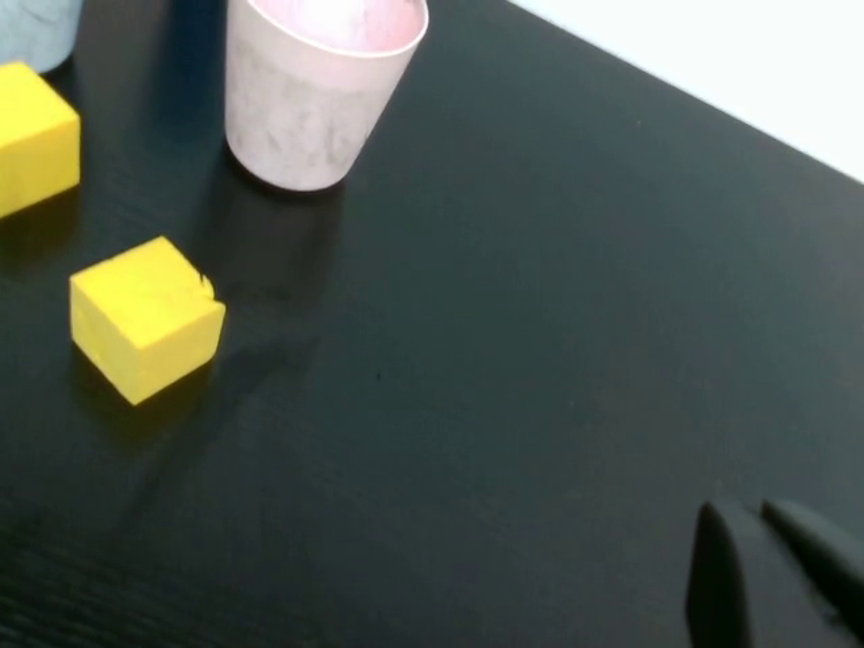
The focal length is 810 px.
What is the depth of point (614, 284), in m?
0.427
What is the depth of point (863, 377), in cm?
45.6
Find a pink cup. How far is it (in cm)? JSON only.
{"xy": [316, 66], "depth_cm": 31.9}
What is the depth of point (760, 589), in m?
0.091
